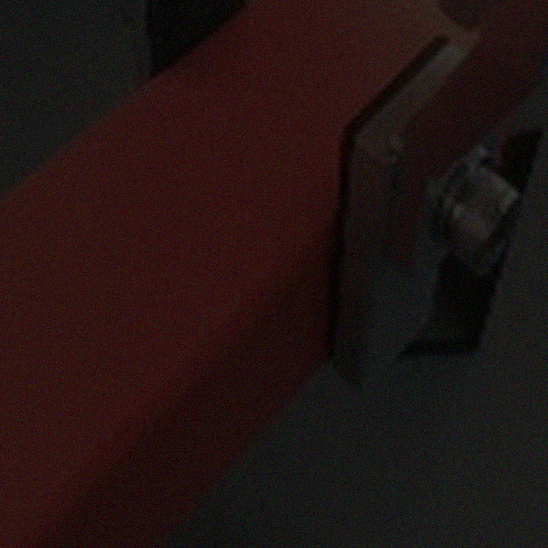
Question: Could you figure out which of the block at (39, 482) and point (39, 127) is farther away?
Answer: point (39, 127)

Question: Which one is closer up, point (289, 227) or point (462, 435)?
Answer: point (289, 227)

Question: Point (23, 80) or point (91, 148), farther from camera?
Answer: point (23, 80)

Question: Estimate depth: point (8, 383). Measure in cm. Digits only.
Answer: 11.6

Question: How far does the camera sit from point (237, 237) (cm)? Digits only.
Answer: 13.1

